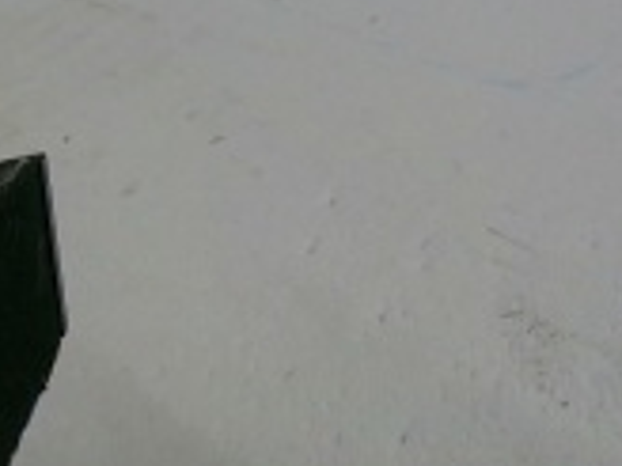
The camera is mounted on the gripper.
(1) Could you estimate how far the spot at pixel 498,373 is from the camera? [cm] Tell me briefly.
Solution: The depth is 18.6 centimetres.
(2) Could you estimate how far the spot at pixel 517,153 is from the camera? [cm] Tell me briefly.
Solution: The depth is 24.4 centimetres.
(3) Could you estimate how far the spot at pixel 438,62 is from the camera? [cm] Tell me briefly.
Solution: The depth is 27.7 centimetres.
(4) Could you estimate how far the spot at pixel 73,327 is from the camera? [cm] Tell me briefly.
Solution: The depth is 19.1 centimetres.
